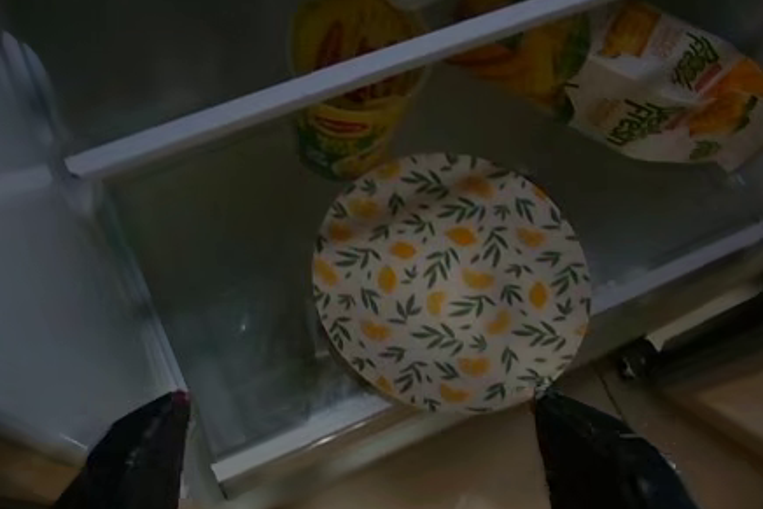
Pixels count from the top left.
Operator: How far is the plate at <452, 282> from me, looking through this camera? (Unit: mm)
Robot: The depth is 334 mm.
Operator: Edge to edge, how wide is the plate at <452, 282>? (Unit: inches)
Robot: Close to 5.3 in.
